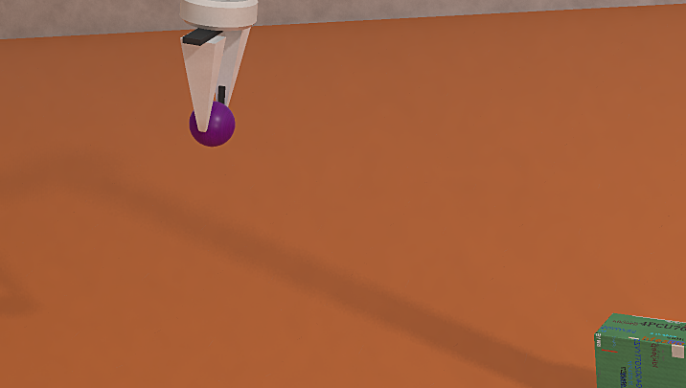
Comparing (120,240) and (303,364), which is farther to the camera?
(120,240)

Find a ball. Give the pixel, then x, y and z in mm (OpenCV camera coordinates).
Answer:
(216, 126), at (-116, -61, 1119)

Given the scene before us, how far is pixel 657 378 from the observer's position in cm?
91.0

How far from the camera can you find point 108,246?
1775mm

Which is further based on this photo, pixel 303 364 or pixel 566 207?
pixel 566 207

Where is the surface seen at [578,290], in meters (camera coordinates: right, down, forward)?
(0.276, 0.113, 1.439)

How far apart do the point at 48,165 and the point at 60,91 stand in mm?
640

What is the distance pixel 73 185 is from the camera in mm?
2094

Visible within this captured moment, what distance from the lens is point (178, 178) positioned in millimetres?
2060

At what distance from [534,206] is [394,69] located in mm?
980

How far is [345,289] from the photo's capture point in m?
1.522

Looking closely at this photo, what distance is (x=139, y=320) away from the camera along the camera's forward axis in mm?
1504

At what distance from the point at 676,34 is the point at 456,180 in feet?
3.319

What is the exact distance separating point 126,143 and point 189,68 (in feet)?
4.177

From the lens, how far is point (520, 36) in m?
2.822

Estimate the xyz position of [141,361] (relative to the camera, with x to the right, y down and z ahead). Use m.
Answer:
(-0.229, 0.190, 1.391)

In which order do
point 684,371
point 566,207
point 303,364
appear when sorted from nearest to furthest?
point 684,371, point 303,364, point 566,207

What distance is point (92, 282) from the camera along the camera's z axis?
5.402 feet
